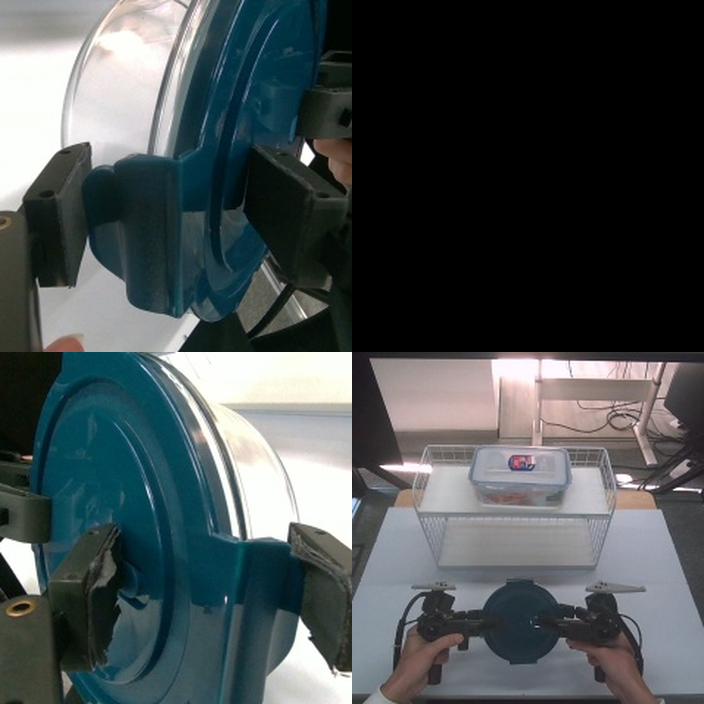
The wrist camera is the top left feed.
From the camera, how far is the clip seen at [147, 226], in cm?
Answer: Estimated at 8.9cm.
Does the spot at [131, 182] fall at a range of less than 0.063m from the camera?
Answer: No.
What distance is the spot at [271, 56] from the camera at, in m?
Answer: Around 0.109m.
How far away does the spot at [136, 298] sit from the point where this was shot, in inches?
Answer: Approximately 3.7in.
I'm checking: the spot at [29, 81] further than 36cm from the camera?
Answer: No.
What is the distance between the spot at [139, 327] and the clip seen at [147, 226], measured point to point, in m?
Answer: Best guess: 0.143m.
